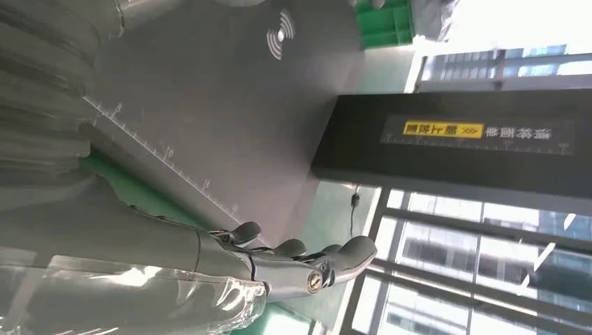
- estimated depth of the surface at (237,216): 28 centimetres
